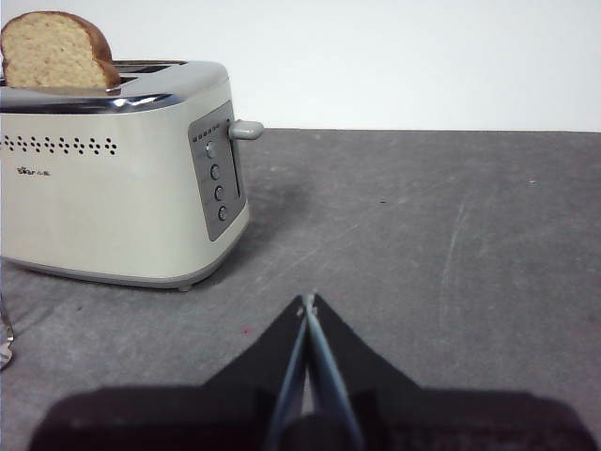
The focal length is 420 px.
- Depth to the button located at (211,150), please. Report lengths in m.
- It's roughly 0.365 metres from the lens.
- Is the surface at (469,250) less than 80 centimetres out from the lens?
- yes
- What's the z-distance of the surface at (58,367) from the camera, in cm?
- It's roughly 32.5 centimetres from the lens.
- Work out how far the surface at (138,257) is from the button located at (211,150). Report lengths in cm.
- The distance is about 11.3 centimetres.
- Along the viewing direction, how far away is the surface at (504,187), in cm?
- Around 54.3 centimetres.
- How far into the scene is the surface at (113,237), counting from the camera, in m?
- The depth is 0.363 metres.
